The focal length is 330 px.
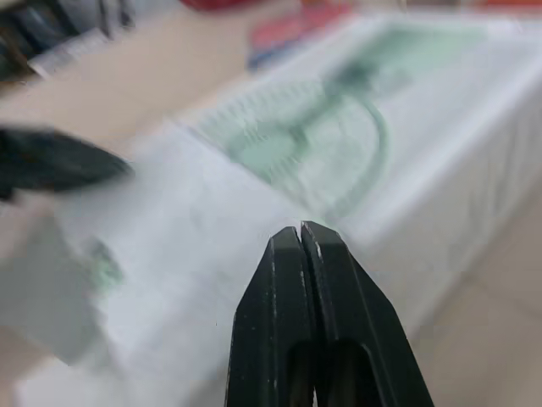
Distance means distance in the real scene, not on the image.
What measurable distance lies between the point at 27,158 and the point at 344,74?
17.1cm

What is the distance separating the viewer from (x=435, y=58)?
17.4 cm

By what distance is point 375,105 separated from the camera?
0.161 metres

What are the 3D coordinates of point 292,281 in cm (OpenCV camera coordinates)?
(0.4, 1.6, 6.8)

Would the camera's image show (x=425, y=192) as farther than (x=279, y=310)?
Yes

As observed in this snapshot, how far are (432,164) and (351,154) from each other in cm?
3.2

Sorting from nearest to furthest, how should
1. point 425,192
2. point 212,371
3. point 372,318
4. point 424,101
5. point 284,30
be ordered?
point 372,318 → point 212,371 → point 425,192 → point 424,101 → point 284,30

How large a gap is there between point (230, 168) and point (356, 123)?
6.2cm

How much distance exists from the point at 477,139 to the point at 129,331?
14.0 cm

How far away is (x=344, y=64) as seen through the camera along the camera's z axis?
19.3cm

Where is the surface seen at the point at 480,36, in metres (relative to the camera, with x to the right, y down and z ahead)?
(0.111, -0.089, 0.175)

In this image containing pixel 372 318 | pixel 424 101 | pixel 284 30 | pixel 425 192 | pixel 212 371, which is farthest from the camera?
pixel 284 30

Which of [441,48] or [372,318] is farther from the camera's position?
[441,48]

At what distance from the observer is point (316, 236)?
0.080 meters

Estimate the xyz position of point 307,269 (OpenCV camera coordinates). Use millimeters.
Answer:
(8, 14, 74)

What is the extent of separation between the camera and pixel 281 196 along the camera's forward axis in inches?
5.10

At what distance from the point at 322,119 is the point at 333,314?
0.121 m

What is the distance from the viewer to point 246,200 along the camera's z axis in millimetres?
128

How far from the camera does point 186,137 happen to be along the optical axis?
0.168m

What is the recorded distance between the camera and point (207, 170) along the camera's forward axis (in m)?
0.147

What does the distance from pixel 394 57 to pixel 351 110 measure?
5.2 centimetres

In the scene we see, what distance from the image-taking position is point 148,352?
0.312 ft

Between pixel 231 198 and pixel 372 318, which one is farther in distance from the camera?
pixel 231 198
